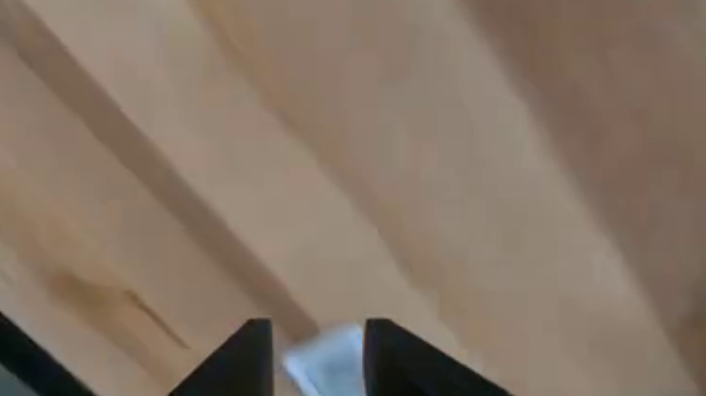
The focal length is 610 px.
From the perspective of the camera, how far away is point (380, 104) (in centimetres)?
16.9

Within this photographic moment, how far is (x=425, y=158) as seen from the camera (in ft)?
0.58

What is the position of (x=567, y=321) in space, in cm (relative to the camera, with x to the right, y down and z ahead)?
(6.7, 4.0, 20.1)

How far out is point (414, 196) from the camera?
18.1 cm

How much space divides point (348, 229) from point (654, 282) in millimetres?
92

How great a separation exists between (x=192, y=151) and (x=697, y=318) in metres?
0.16

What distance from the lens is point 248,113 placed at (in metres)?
0.17

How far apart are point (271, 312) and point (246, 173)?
0.05m

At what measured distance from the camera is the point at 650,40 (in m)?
0.16

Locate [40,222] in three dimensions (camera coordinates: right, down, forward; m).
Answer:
(-0.104, 0.008, 0.190)

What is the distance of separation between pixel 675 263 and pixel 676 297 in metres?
0.01

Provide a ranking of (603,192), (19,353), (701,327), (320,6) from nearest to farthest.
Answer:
(320,6), (603,192), (701,327), (19,353)

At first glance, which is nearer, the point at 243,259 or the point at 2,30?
the point at 2,30

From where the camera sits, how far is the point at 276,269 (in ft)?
0.64

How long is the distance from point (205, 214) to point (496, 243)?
0.09 metres

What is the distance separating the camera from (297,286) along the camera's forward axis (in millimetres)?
199

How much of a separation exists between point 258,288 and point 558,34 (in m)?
0.11

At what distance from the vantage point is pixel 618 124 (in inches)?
6.68

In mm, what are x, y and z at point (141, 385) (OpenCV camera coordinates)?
(-83, 73, 225)

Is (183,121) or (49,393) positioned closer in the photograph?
(183,121)

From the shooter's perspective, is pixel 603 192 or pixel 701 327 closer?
pixel 603 192

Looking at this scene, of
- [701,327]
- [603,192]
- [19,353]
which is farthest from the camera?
[19,353]

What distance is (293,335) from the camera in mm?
208
